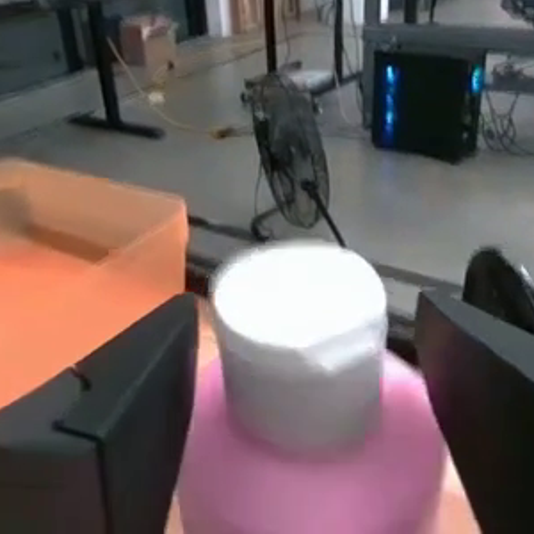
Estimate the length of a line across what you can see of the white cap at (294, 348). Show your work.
Physical size ~ 2.7 cm
Edge pixels: (221, 353), (383, 342)
Size in pixels = sqrt((383 - 221)**2 + (353 - 342)**2) = 162 px
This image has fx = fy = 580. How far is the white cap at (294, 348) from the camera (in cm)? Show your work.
Distance = focal length * physical size / size in pixels = 580 * 2.7 / 162 = 9.7 cm
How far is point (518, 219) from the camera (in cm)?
218.5
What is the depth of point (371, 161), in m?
2.768
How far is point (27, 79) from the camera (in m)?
4.114
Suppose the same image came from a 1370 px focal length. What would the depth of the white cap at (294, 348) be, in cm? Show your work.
Distance = focal length * physical size / size in pixels = 1370 * 2.7 / 162 = 22.8 cm
